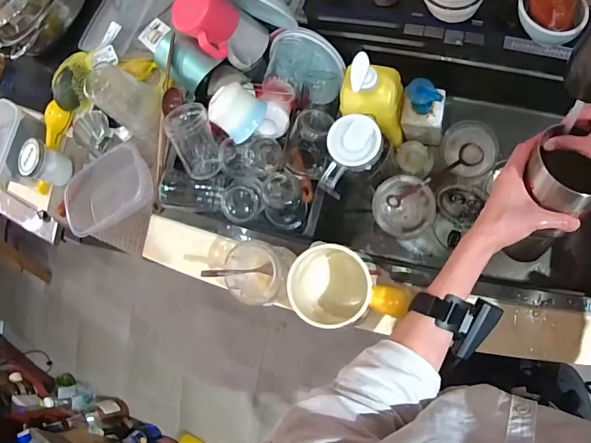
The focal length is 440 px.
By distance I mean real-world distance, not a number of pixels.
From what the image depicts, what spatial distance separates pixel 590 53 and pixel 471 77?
52.7 cm

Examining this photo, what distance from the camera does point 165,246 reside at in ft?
2.096

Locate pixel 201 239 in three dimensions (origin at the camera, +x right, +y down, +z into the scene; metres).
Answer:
(-0.138, 0.028, 0.634)

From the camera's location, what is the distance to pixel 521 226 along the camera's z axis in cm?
40.6

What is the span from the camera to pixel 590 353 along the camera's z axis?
0.471 meters

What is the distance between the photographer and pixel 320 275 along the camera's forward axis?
0.557 metres

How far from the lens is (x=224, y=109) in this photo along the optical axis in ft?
1.863

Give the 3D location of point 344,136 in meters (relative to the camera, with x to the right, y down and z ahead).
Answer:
(0.063, -0.112, 0.570)

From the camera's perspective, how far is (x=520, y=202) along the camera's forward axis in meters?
0.413

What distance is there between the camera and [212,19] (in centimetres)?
56.0

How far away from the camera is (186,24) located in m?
0.555

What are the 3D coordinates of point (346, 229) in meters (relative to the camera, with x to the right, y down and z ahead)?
(0.090, 0.014, 0.775)

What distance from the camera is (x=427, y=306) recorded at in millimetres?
400
